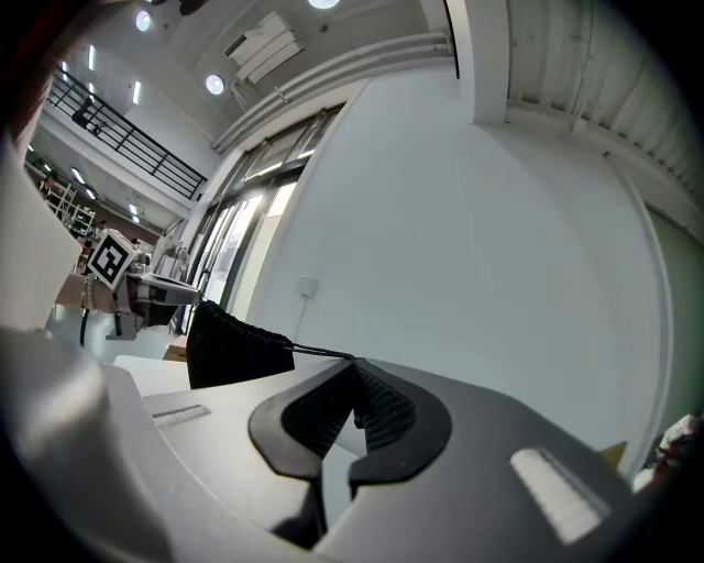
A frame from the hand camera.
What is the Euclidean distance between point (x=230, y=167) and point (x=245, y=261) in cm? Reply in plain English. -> The distance from point (x=230, y=167) to point (x=245, y=261) is 423.8 centimeters.
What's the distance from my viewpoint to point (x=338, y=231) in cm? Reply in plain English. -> Relative to the camera, point (x=338, y=231) sits at a depth of 78.8 centimeters.
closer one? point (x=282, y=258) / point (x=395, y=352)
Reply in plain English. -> From the camera's viewpoint, the closer of point (x=282, y=258) and point (x=395, y=352) is point (x=395, y=352).
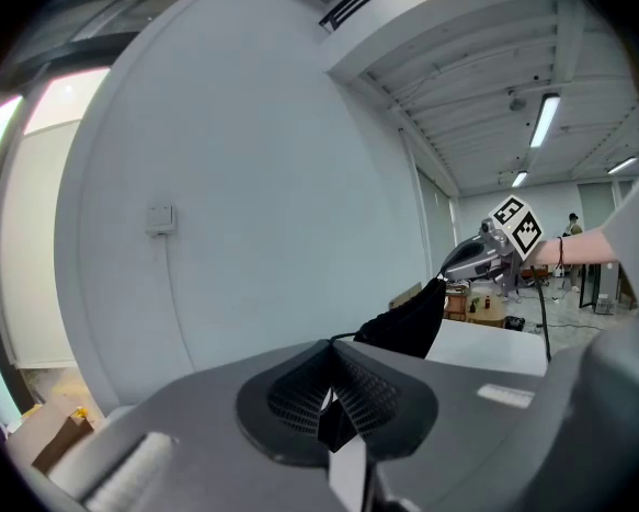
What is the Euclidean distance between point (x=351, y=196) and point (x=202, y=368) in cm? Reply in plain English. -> The distance from point (x=351, y=196) to point (x=202, y=368) is 98.4 centimeters.
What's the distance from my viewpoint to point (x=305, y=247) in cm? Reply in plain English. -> Relative to the camera, point (x=305, y=247) sits at a depth of 66.5 centimeters.
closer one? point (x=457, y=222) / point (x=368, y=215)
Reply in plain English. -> From the camera's viewpoint, the closer of point (x=457, y=222) and point (x=368, y=215) is point (x=368, y=215).
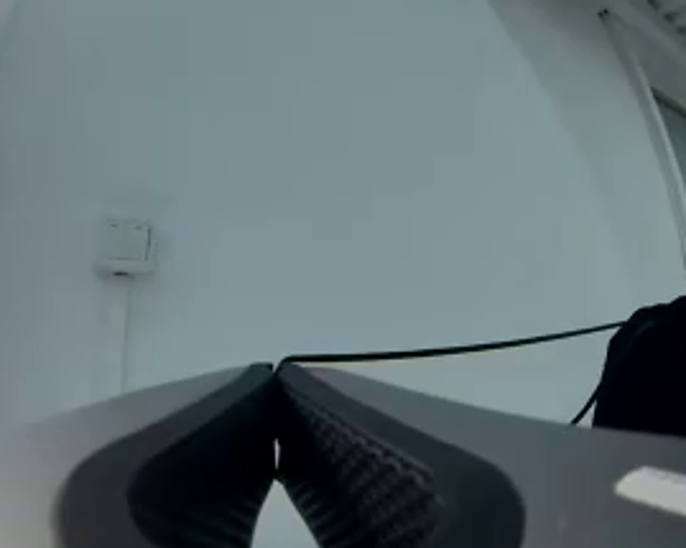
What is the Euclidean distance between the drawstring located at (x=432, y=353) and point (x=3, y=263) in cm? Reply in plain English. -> The distance from the drawstring located at (x=432, y=353) to point (x=3, y=263) is 72.4 centimeters.
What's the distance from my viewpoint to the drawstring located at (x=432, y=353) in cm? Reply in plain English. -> Relative to the camera, the drawstring located at (x=432, y=353) sits at a depth of 73.0 centimeters.
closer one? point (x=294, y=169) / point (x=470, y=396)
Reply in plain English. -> From the camera's viewpoint, the closer of point (x=294, y=169) and point (x=470, y=396) is point (x=294, y=169).
